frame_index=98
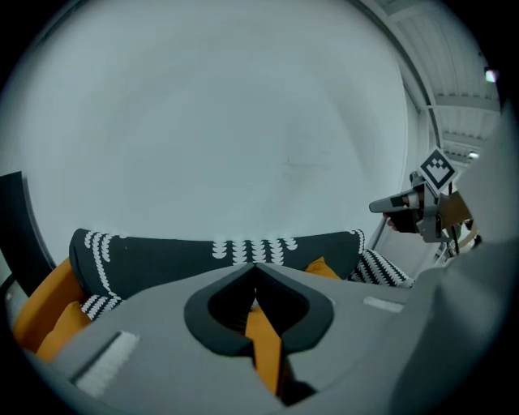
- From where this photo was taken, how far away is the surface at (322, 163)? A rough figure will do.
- 44cm
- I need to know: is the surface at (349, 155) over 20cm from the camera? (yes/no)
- yes
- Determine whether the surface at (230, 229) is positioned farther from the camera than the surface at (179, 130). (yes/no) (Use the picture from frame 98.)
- yes
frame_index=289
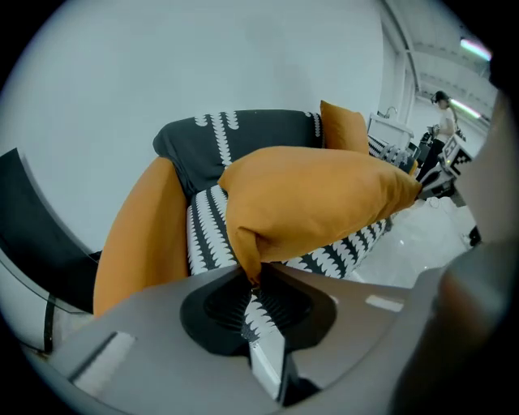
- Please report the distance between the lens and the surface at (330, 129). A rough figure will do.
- 54cm
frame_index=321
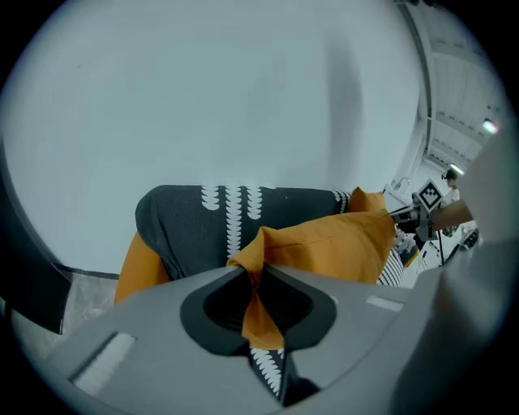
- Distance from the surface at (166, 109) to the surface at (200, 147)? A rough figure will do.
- 15cm
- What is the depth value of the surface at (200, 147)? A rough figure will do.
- 32cm
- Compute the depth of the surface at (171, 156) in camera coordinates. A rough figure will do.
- 29cm
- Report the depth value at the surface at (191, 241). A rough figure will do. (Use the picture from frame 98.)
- 37cm
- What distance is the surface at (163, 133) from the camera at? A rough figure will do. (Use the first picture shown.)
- 28cm
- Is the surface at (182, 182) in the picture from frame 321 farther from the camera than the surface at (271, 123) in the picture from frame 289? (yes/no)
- no
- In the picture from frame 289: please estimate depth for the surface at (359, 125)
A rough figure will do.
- 52cm
